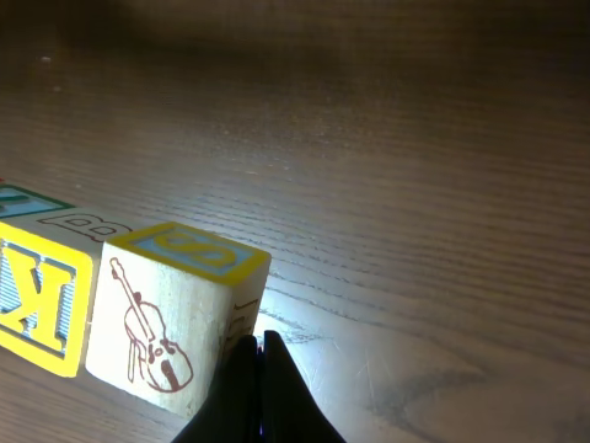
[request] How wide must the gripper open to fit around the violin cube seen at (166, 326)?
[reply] 32 mm
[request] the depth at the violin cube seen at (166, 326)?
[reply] 80 mm
